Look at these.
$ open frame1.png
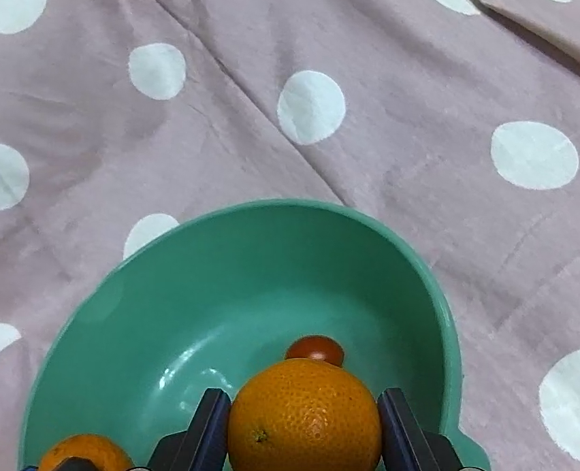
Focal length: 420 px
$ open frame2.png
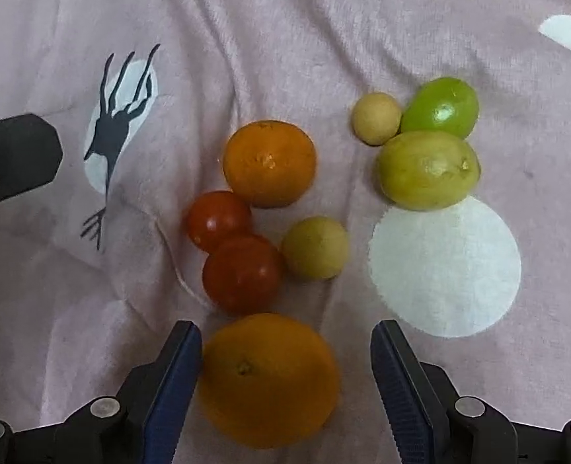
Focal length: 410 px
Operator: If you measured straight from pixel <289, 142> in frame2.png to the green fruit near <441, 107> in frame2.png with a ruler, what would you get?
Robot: about 7.3 cm
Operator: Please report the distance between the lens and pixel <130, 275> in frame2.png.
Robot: about 14.0 cm
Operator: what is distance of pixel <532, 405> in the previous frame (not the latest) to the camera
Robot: about 17.4 cm
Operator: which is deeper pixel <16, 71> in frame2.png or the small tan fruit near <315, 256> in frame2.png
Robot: pixel <16, 71> in frame2.png
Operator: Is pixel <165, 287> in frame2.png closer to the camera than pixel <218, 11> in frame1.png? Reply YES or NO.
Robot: YES
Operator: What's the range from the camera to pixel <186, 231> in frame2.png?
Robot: about 16.6 cm
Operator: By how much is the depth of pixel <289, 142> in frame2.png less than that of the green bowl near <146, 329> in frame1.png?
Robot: 6.7 cm
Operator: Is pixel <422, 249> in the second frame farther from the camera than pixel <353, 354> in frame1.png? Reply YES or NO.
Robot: NO
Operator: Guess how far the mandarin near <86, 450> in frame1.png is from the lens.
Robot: about 12.3 cm
